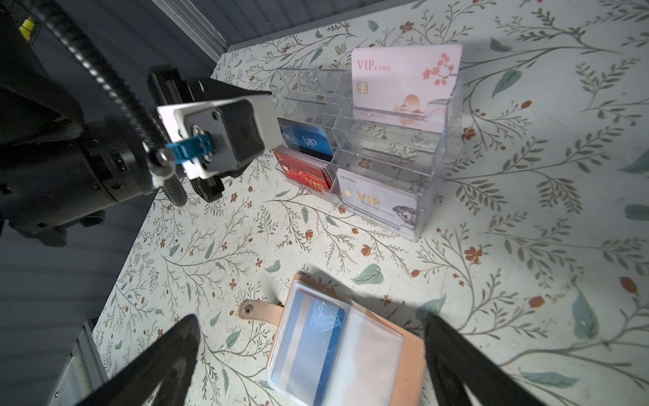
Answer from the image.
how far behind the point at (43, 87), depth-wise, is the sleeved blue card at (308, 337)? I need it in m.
Around 0.099 m.

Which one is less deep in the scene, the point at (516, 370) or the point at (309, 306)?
The point at (516, 370).

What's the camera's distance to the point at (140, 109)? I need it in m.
Around 0.100 m.

